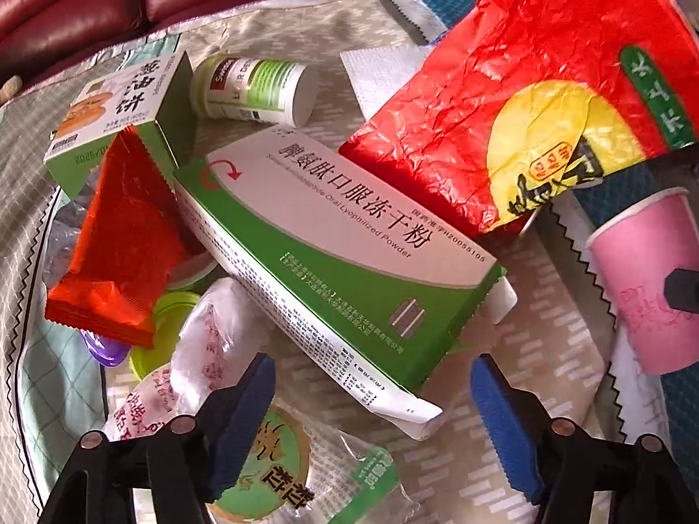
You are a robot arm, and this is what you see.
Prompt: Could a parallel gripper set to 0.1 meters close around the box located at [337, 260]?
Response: yep

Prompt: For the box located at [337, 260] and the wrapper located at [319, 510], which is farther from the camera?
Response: box

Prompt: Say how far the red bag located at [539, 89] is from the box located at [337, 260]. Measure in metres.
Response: 0.097

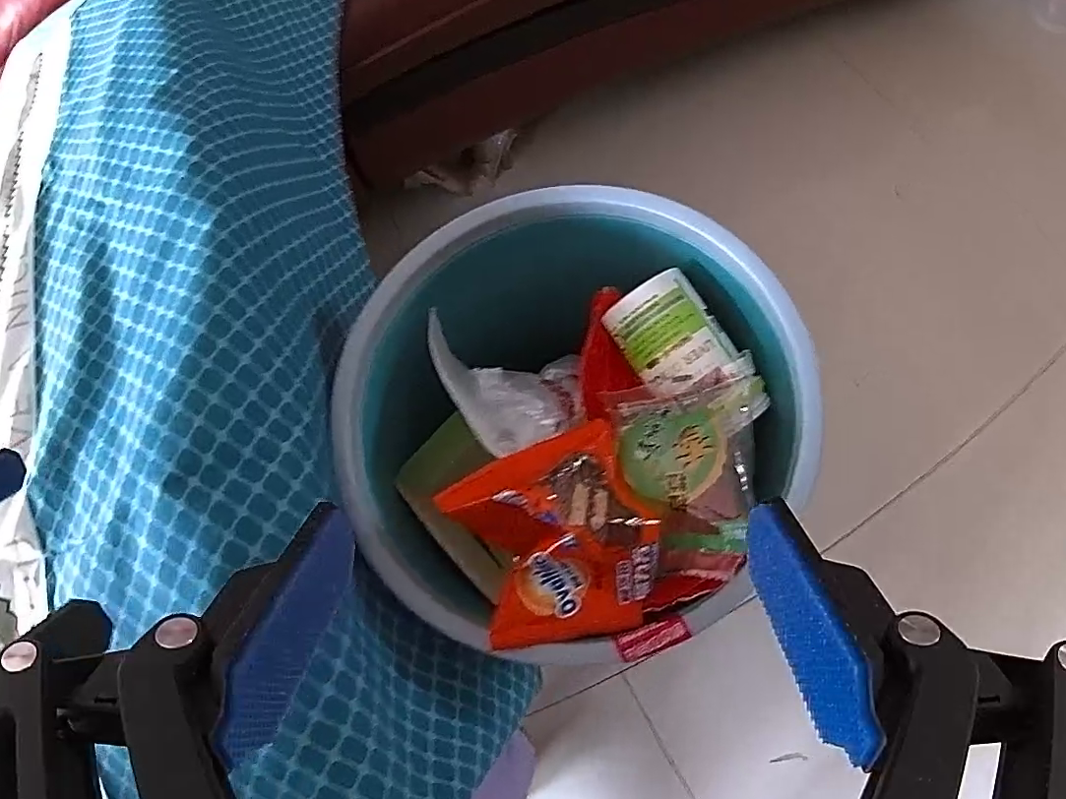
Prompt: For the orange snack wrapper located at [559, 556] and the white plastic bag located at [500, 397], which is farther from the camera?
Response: white plastic bag

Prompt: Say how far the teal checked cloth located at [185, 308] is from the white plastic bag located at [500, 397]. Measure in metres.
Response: 0.153

